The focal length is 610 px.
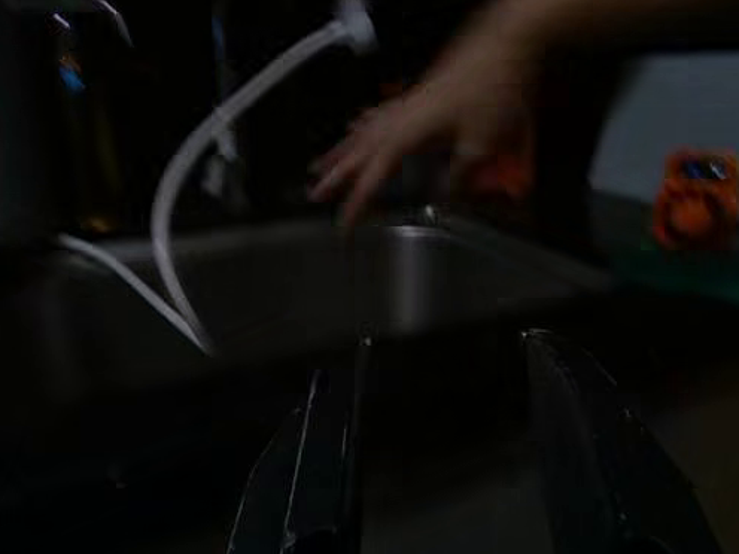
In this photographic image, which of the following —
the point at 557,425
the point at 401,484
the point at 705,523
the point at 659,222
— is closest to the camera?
the point at 705,523

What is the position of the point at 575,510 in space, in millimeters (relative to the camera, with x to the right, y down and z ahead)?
(27, 31, 79)

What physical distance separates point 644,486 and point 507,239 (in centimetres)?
62.0

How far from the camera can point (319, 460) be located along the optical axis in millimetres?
77

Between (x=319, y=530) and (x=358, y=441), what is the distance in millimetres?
15

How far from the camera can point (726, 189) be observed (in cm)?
48.9

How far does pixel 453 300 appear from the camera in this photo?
0.745 m

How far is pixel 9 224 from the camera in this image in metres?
0.610

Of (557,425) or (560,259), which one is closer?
(557,425)

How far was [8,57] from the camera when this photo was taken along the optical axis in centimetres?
56.9

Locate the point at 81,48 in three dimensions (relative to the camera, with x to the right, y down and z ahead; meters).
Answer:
(-0.302, -0.240, 0.641)

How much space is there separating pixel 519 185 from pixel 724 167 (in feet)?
1.064

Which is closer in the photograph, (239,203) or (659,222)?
(659,222)

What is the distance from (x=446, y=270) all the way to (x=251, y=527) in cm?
69.4

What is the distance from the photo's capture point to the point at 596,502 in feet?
0.238

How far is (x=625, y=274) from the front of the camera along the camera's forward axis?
504 millimetres

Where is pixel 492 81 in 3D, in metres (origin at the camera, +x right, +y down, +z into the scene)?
(0.079, -0.126, 0.380)

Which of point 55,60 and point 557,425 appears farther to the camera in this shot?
point 55,60

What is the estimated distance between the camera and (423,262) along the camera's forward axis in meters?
0.776

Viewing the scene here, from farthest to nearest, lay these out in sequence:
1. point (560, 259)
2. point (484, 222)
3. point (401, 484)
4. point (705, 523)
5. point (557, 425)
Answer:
point (484, 222), point (560, 259), point (401, 484), point (557, 425), point (705, 523)

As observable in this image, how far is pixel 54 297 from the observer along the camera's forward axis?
0.630 meters

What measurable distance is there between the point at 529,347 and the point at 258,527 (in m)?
0.058

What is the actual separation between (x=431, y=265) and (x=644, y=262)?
29.9 cm
